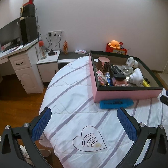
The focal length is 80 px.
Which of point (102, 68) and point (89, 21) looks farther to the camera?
point (89, 21)

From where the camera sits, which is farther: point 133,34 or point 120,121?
point 133,34

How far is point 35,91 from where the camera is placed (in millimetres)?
1054

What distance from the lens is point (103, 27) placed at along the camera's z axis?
103.1 cm

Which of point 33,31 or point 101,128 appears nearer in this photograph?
point 101,128

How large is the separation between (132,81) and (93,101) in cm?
17.0

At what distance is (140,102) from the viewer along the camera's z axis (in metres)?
0.212

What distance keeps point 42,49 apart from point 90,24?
2.603 ft

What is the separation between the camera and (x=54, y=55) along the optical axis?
106.3cm

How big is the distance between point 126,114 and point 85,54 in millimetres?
1209

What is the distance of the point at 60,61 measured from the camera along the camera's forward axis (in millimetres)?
1014

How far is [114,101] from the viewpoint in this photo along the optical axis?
0.202 meters

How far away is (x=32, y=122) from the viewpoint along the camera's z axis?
66 mm

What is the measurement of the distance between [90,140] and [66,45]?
1204 mm

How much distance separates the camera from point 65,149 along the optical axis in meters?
0.117

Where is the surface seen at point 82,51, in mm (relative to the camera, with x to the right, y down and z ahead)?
(-22, -538, 1228)

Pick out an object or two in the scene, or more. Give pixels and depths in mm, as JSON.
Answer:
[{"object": "blue case", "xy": [116, 103], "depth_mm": 196}]

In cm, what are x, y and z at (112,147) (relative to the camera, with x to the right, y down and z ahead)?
(6.2, 13.4, 12.1)
